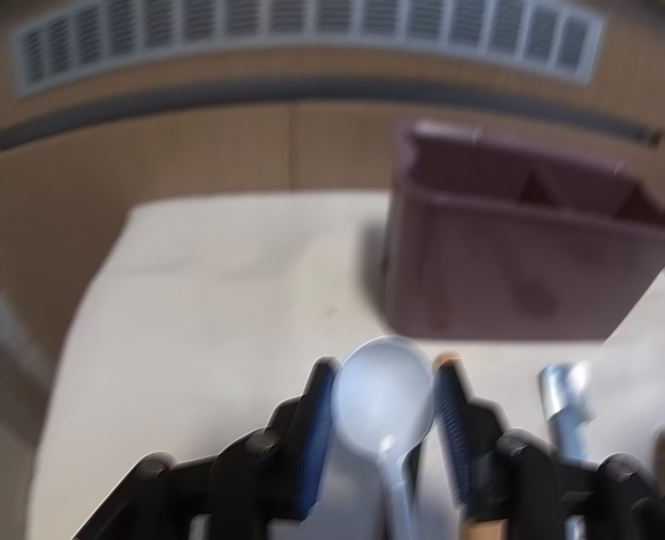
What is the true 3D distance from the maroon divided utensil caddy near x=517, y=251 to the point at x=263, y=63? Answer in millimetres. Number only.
245
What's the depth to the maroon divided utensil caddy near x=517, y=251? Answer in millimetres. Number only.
167
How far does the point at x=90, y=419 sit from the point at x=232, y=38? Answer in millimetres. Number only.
292
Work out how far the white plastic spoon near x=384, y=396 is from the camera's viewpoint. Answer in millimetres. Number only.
131
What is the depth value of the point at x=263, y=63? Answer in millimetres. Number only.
271
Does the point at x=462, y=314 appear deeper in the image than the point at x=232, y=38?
no
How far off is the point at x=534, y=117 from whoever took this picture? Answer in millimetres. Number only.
312
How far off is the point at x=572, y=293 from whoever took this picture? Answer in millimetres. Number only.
183
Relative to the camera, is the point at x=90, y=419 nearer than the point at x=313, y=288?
yes
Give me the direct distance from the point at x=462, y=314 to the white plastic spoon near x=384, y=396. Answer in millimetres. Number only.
94
